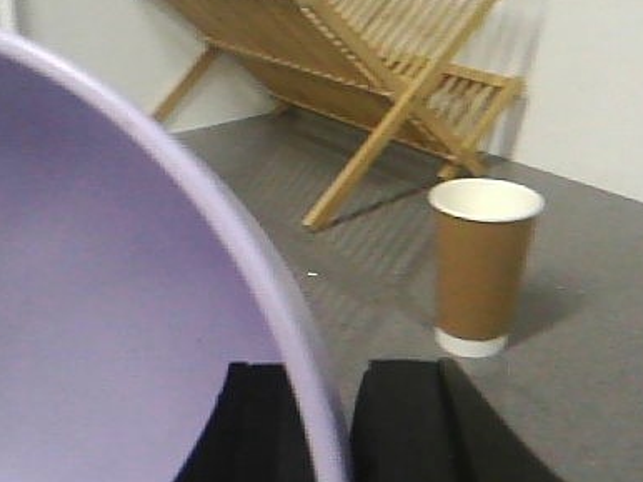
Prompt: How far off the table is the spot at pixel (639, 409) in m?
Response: 0.000 meters

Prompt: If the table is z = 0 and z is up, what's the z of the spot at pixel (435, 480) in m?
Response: 0.316 meters

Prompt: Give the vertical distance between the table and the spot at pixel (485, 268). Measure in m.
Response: 0.087 meters

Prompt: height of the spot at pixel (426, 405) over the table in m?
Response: 0.314 meters

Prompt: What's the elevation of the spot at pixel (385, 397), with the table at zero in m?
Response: 0.314 meters

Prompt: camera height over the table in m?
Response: 0.376 meters

